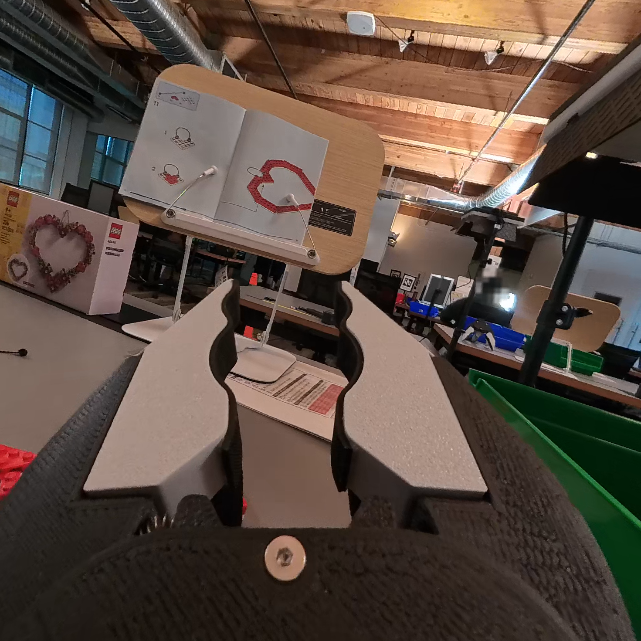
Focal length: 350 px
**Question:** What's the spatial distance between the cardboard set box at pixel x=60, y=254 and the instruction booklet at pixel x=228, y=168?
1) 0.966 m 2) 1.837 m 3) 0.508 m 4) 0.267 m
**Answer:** 4

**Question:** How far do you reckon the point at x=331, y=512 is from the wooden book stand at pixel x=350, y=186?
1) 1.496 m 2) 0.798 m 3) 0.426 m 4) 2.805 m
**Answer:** 3

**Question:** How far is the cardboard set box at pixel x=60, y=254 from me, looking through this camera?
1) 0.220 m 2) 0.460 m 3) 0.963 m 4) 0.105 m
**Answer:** 2

